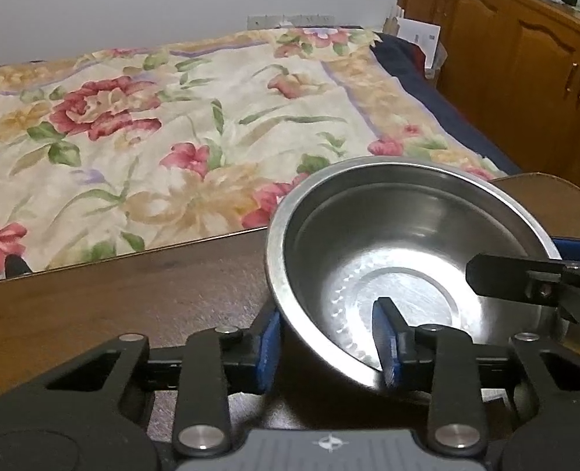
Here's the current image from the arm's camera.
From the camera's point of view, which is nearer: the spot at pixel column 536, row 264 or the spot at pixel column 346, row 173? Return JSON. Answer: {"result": "spot at pixel column 536, row 264"}
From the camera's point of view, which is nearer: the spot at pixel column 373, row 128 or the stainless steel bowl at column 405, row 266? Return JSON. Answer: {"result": "stainless steel bowl at column 405, row 266"}
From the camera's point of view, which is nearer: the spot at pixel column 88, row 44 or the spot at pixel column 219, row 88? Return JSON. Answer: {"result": "spot at pixel column 219, row 88"}
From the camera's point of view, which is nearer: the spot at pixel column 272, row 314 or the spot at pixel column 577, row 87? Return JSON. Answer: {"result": "spot at pixel column 272, row 314"}
